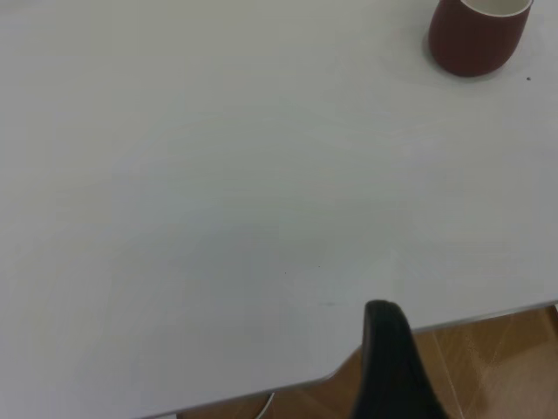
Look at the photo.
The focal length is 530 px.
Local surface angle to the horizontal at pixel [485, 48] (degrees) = 89
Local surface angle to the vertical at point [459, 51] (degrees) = 2
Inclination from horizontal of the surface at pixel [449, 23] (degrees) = 89
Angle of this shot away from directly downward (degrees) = 26
